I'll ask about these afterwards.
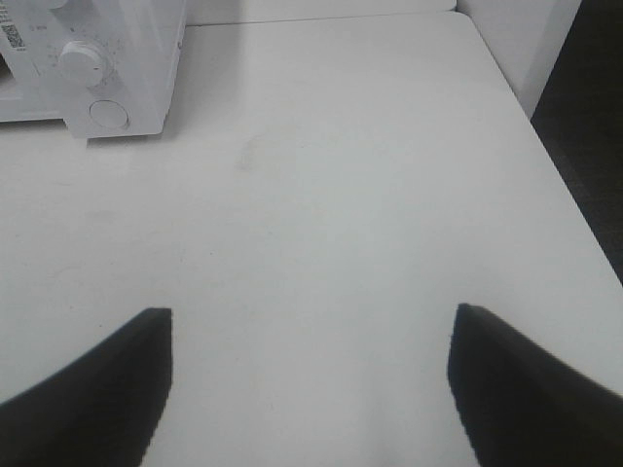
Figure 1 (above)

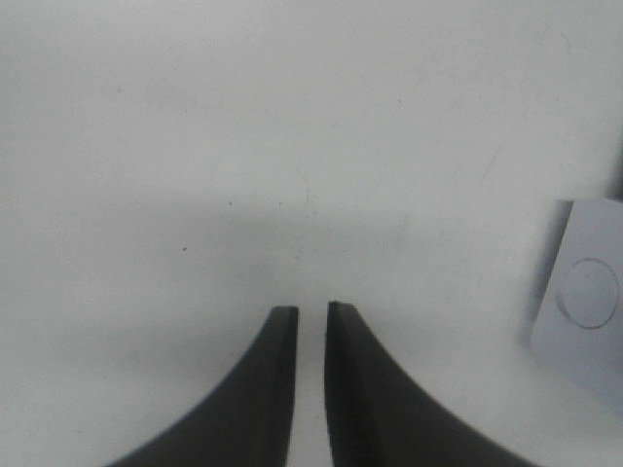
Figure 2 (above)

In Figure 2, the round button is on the right.
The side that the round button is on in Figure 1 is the left.
